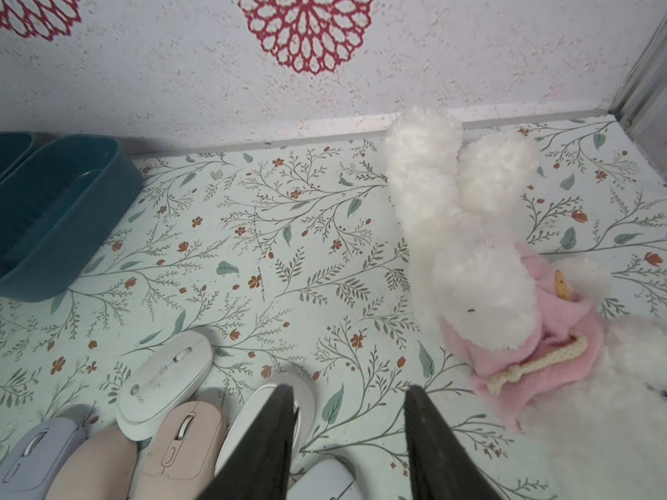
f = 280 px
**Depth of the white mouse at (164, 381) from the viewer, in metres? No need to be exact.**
0.27 metres

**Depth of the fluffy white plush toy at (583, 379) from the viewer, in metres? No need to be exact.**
0.16 metres

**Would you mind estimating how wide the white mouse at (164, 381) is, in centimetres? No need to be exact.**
6 centimetres

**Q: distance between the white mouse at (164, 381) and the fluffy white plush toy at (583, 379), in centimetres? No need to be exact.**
33 centimetres

